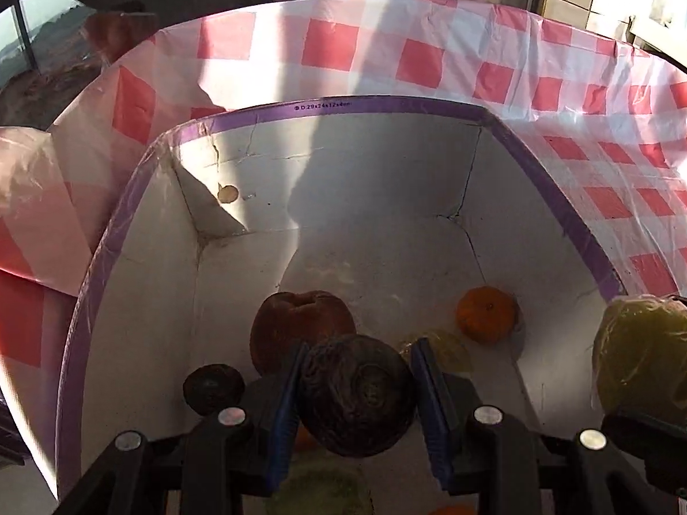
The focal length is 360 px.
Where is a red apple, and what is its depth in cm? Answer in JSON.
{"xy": [310, 316], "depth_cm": 19.6}
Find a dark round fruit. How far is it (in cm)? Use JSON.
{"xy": [355, 392], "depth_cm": 9.2}
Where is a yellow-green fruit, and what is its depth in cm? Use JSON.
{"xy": [649, 345], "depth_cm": 8.9}
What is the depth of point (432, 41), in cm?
35.1
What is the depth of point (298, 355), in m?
0.107
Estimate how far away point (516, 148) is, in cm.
21.1
